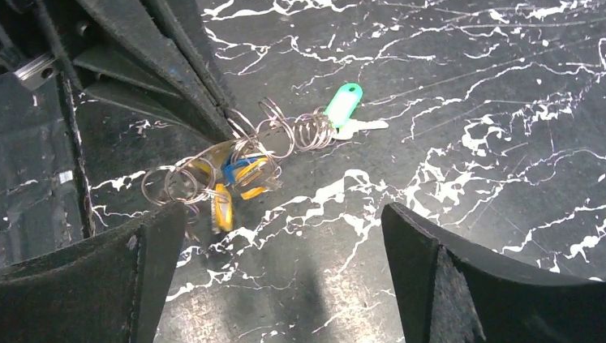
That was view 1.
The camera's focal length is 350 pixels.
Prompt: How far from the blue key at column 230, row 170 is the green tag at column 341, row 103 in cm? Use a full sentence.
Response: The distance separating the green tag at column 341, row 103 and the blue key at column 230, row 170 is roughly 16.1 cm.

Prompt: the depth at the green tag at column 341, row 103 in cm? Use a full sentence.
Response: In this image, the depth of the green tag at column 341, row 103 is roughly 31.0 cm.

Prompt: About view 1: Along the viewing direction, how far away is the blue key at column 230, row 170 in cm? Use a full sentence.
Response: The z-distance from the camera to the blue key at column 230, row 170 is 17.8 cm.

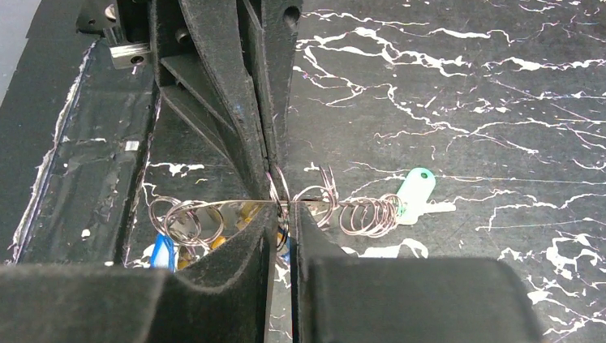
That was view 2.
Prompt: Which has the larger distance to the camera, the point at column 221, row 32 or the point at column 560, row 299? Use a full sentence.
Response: When the point at column 221, row 32 and the point at column 560, row 299 are compared by camera distance, the farther is the point at column 560, row 299.

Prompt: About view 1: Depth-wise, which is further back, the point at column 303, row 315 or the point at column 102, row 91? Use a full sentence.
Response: In terms of distance to the camera, between the point at column 303, row 315 and the point at column 102, row 91 the larger belongs to the point at column 303, row 315.

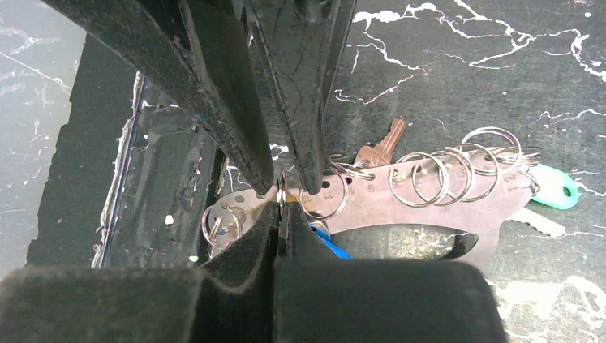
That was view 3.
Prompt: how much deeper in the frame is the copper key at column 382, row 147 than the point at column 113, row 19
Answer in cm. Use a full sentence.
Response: The depth gap between the point at column 113, row 19 and the farther copper key at column 382, row 147 is 13.1 cm.

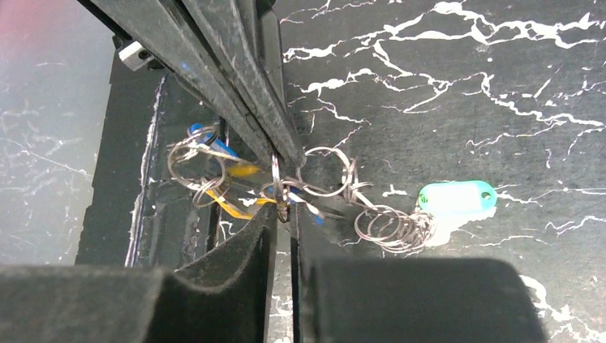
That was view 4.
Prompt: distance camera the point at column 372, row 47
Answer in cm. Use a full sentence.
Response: The point at column 372, row 47 lies at roughly 28.7 cm from the camera.

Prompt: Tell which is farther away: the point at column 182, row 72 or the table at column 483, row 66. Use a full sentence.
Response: Given the point at column 182, row 72 and the table at column 483, row 66, the farther one from the lens is the table at column 483, row 66.

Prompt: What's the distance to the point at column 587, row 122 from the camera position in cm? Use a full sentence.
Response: Measured from the camera, the point at column 587, row 122 is 23.2 cm away.

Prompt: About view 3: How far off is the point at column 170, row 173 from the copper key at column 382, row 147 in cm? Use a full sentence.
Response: The Euclidean distance from the copper key at column 382, row 147 to the point at column 170, row 173 measures 13.7 cm.

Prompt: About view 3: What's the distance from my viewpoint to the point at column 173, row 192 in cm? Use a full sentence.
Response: The point at column 173, row 192 sits 22.9 cm from the camera.

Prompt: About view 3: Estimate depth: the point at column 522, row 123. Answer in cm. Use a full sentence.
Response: The distance between the camera and the point at column 522, row 123 comes out to 20.3 cm.

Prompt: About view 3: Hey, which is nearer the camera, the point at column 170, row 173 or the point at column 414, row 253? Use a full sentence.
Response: Looking at the point at column 170, row 173 and the point at column 414, row 253, what sits nearer the lens is the point at column 414, row 253.

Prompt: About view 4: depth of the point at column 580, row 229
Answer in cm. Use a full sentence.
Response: The point at column 580, row 229 lies at roughly 21.5 cm from the camera.

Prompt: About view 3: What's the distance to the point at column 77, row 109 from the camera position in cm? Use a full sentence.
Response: Relative to the camera, the point at column 77, row 109 sits at a depth of 24.8 cm.

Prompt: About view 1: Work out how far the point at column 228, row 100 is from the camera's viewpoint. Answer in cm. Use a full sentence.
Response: The point at column 228, row 100 has a depth from the camera of 16.1 cm.

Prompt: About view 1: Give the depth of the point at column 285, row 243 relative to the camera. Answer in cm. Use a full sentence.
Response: The point at column 285, row 243 lies at roughly 27.0 cm from the camera.

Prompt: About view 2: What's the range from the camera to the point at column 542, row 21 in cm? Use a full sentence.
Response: The point at column 542, row 21 sits 37.2 cm from the camera.

